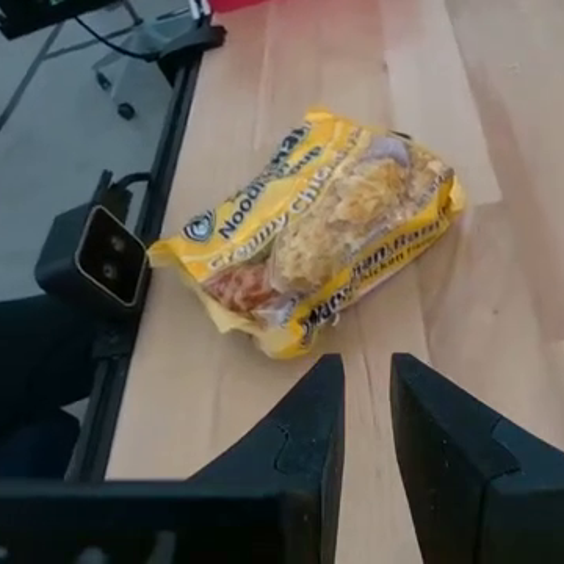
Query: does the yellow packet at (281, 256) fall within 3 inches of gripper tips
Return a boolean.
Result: false
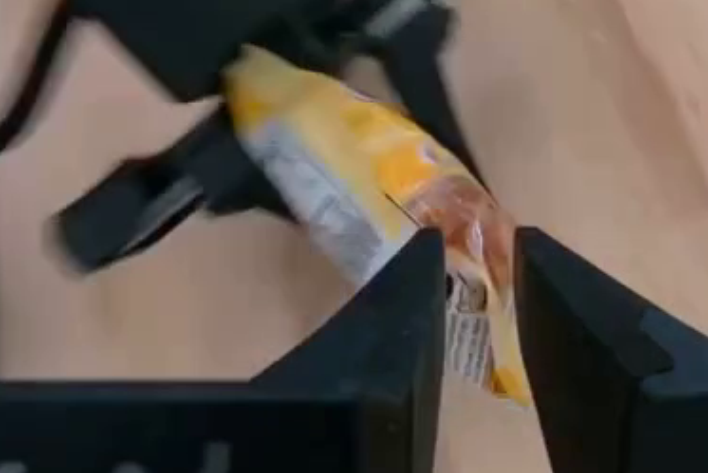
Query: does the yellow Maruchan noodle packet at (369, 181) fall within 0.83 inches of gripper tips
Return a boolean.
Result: false
